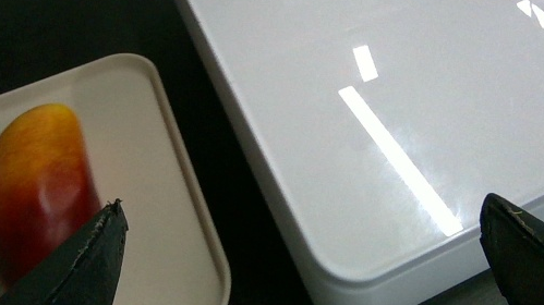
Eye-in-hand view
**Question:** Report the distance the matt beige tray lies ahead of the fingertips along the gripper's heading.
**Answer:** The matt beige tray is 13.0 cm ahead.

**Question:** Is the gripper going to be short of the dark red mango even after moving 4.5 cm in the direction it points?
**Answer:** yes

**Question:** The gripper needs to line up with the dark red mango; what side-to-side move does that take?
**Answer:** Roughly 12.6 cm to the left for the dark red mango.

